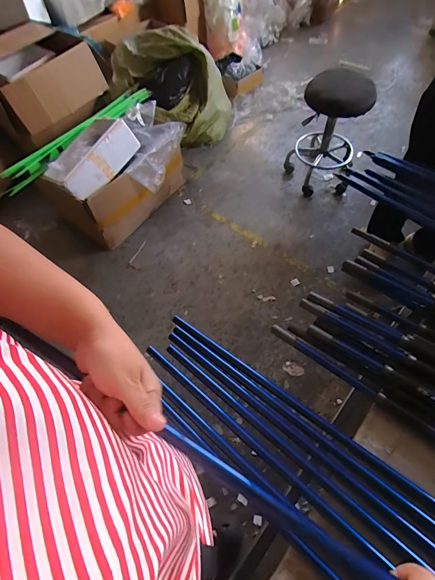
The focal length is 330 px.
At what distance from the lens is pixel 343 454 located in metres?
0.47

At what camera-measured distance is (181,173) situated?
1.80 metres

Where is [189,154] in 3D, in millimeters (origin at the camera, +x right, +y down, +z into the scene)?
(-175, -835, 2005)

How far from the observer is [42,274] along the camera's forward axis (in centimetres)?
32.0

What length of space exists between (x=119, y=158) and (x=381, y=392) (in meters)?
1.41

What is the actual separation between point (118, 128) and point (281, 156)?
1000 mm

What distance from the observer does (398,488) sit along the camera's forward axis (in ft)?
1.44

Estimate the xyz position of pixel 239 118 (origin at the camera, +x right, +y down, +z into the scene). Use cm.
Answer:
(14.7, -113.7, 215.2)

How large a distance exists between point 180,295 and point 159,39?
4.374ft

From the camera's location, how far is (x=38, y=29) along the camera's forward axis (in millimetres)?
1576

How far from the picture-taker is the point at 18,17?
1.69 metres

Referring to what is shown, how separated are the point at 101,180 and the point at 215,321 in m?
0.82

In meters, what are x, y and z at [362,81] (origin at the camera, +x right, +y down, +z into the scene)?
(0.619, -0.892, 1.394)

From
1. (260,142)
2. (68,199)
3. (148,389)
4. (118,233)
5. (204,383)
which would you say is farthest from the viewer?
(260,142)

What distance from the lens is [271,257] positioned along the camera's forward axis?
1606mm

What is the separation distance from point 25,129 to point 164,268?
995 millimetres

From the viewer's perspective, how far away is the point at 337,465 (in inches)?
18.36

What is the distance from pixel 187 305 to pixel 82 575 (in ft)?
4.52

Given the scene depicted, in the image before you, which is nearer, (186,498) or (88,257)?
(186,498)

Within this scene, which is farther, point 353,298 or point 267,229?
point 267,229

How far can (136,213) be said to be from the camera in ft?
5.38

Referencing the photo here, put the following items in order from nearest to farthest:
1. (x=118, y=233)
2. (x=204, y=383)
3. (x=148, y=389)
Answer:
1. (x=148, y=389)
2. (x=204, y=383)
3. (x=118, y=233)
